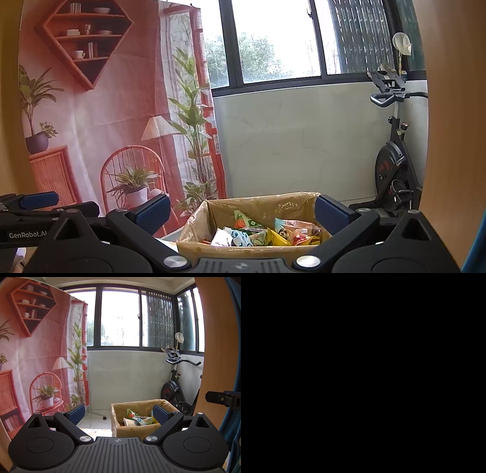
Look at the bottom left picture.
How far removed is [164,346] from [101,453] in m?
2.198

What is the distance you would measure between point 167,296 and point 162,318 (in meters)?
0.577

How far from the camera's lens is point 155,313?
70.95 inches

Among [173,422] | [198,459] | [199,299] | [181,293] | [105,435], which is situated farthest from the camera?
[181,293]

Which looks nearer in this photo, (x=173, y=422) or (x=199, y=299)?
(x=173, y=422)

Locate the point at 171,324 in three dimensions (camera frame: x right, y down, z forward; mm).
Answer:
(1041, -1099, 1878)

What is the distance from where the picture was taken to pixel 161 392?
71.86 inches

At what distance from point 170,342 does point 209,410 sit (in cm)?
172.9

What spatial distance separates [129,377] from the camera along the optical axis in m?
1.827

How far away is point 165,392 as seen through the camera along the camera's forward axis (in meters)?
1.704

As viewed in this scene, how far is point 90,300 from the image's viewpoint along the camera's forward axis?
1.591m

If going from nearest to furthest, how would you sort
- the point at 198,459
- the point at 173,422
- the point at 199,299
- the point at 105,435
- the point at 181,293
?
the point at 198,459
the point at 173,422
the point at 105,435
the point at 199,299
the point at 181,293

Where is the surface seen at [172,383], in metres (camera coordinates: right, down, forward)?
(0.777, 0.056, 1.519)

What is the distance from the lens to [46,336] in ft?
2.661

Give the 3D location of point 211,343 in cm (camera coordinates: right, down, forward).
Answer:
(60.3, -23.5, 52.4)

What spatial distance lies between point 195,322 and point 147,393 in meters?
1.505

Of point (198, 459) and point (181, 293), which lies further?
point (181, 293)

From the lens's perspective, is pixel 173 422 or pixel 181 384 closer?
pixel 173 422

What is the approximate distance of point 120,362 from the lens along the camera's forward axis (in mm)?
1756

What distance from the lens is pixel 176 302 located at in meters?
1.679

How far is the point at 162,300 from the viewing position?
1736 mm

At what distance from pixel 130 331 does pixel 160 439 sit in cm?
197.4

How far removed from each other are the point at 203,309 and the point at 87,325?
5.560 feet
